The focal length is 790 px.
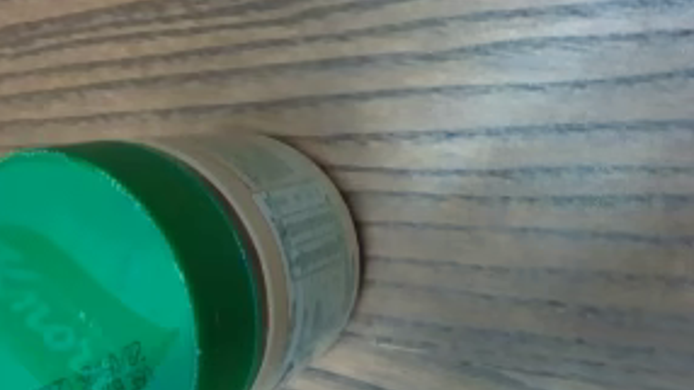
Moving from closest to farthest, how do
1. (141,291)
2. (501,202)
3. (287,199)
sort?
1. (141,291)
2. (287,199)
3. (501,202)

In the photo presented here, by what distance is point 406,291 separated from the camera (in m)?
0.201

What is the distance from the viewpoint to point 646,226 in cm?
18.0

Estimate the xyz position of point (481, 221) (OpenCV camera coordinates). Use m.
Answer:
(0.032, 0.007, 0.193)

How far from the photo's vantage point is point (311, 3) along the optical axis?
0.203m

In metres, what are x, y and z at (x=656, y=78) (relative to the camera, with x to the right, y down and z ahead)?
(0.065, -0.024, 0.177)

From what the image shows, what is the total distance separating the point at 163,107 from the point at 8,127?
0.059 metres

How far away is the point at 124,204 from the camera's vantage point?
12.9 centimetres

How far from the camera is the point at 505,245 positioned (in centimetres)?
19.2

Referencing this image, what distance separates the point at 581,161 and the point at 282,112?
0.075 metres

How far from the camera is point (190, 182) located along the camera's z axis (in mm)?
144

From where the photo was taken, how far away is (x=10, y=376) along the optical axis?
0.140m

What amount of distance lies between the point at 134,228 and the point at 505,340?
102 mm

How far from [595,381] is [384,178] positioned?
6.9 cm

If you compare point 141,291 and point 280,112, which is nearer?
point 141,291

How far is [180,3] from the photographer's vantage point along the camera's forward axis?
21.7 cm
